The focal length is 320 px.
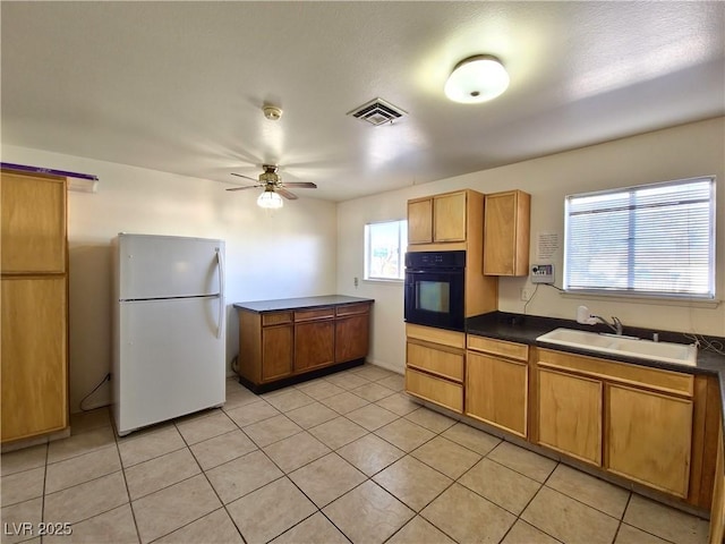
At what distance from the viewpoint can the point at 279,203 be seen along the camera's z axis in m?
3.01

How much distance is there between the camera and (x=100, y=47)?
4.77 feet

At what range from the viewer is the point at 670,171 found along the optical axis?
2.24 m

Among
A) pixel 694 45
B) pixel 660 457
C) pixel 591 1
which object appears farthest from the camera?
pixel 660 457

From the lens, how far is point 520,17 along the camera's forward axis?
1.26 m

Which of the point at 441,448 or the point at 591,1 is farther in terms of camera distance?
the point at 441,448

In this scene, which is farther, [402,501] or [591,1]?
[402,501]

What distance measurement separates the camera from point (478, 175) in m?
3.35

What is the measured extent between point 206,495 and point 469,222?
278 centimetres

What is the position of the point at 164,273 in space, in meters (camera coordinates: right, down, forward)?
(-1.71, 0.01, 2.74)

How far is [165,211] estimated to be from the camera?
11.3 ft

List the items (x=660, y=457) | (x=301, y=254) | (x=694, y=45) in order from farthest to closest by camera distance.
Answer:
1. (x=301, y=254)
2. (x=660, y=457)
3. (x=694, y=45)

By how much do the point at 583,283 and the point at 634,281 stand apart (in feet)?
1.09

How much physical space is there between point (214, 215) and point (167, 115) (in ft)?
5.79

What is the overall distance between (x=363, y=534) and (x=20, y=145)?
3.89 m

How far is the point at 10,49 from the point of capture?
1474 mm

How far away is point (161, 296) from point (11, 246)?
987mm

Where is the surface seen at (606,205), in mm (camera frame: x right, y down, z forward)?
(1960, -532, 2545)

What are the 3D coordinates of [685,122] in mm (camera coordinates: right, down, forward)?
(2202, -1014, 2158)

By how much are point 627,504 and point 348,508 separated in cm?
168

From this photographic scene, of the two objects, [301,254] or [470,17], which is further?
[301,254]

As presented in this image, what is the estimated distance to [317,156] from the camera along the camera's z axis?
2.92 metres

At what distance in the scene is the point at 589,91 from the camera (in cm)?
179
